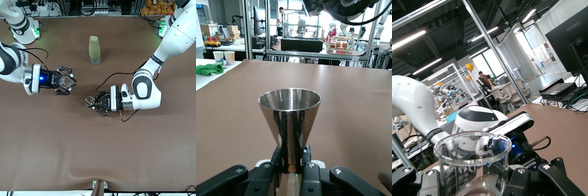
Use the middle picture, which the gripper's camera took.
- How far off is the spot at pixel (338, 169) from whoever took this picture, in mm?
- 109 mm or so.
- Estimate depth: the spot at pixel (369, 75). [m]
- Depth: 1.05 m.
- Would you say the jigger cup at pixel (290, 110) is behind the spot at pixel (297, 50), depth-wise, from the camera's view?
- No
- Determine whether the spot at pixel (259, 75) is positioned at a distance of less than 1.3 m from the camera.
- Yes
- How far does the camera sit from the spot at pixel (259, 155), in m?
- That's 0.37 m.
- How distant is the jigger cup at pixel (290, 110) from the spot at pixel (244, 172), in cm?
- About 5 cm.
